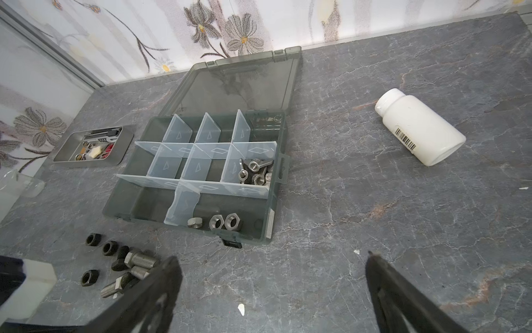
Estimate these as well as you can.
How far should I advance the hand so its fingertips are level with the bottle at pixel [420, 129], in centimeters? 16.7
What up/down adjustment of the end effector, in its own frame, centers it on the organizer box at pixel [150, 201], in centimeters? down 13.8
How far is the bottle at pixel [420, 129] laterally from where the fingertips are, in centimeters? right 18.7
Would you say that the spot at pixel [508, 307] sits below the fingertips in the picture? yes
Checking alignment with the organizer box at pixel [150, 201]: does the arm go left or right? left
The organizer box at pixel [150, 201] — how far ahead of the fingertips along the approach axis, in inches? 8.9
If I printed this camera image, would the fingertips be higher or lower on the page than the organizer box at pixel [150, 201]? lower
